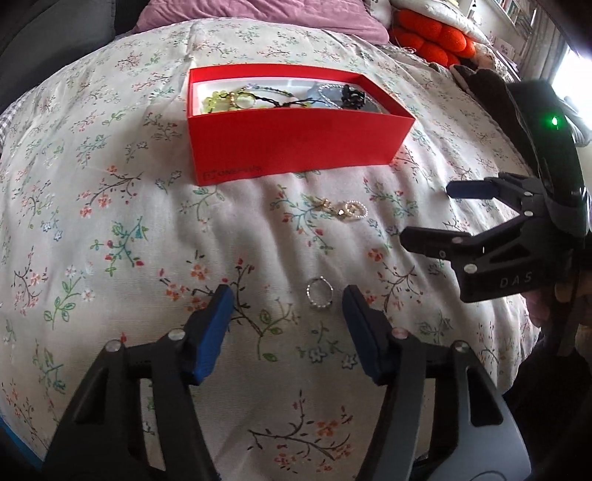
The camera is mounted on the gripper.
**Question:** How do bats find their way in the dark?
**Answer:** Many bats use echolocation, making calls and listening for the echoes.

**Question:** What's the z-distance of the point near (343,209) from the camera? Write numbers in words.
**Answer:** sixteen centimetres

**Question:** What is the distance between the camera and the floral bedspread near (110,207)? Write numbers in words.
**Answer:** twelve centimetres

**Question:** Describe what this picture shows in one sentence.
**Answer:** A gripper reaches toward a small ring-shaped piece of jewelry on a flower-patterned cloth, with an open box of jewelry behind it and a second gripper at the right.

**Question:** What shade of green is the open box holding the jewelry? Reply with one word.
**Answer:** Red

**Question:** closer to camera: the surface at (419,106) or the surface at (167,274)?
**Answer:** the surface at (167,274)

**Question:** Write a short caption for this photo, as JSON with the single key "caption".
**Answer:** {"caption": "Two grippers over a floral cloth with jewelry laid out"}

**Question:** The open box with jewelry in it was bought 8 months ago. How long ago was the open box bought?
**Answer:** 8 months ago

